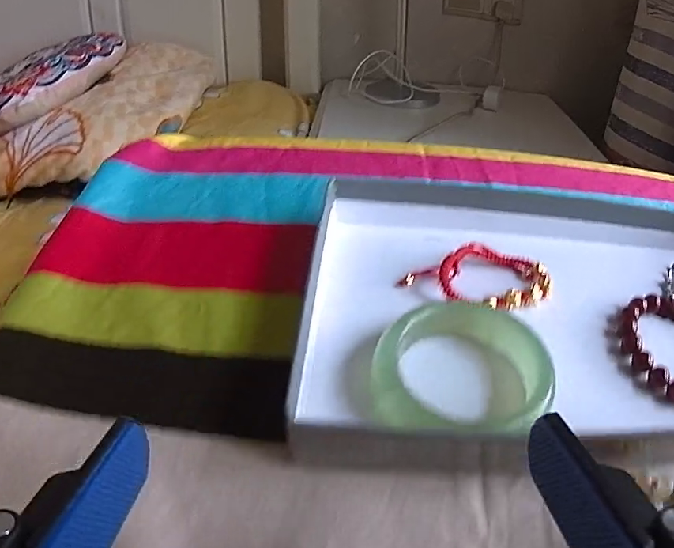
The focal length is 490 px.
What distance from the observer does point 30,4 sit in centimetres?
85.9

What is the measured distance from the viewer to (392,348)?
196 mm

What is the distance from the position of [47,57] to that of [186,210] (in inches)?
27.16

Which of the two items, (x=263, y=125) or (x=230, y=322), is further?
(x=263, y=125)

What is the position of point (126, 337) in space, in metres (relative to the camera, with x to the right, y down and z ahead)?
(-0.106, 0.031, 0.228)

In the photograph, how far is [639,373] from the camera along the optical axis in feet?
0.674

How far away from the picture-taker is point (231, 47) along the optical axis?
952mm

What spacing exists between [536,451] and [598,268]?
0.680ft

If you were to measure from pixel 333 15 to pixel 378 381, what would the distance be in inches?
37.40

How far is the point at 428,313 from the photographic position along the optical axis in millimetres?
211

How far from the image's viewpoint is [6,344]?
8.58 inches

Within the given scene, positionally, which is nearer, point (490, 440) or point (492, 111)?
point (490, 440)

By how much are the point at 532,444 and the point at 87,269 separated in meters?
0.259

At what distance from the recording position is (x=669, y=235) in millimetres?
282

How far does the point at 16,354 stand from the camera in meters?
0.213

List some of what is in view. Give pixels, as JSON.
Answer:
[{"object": "red cord bracelet", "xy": [472, 275]}, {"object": "green jade bangle", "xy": [464, 368]}]

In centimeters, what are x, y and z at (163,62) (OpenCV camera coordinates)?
(-34.2, -41.8, 85.6)

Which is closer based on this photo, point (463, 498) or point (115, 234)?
point (463, 498)
